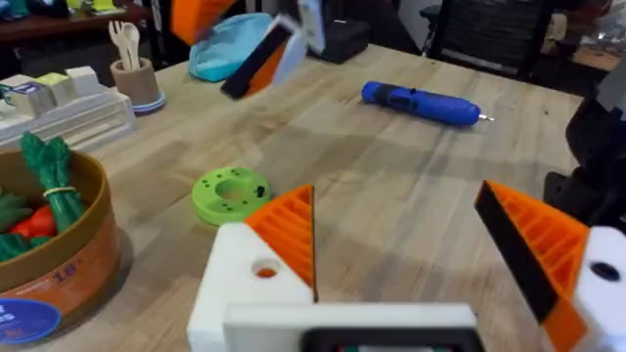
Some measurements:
the blue screwdriver long side: 237 mm
the blue screwdriver depth (from camera): 593 mm
the blue screwdriver est. width: 42 mm
camera-nearest of the tan cup at (135, 82) and the lime-green disc: the lime-green disc
